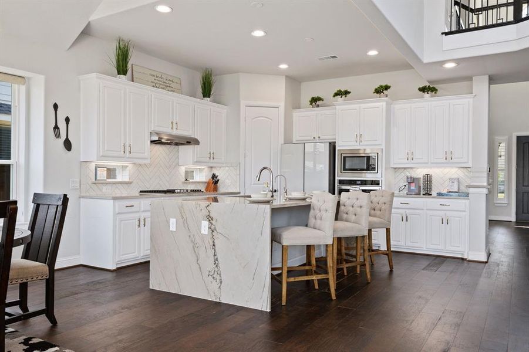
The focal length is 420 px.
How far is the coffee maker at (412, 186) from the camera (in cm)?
643.4
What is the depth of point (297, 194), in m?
4.457
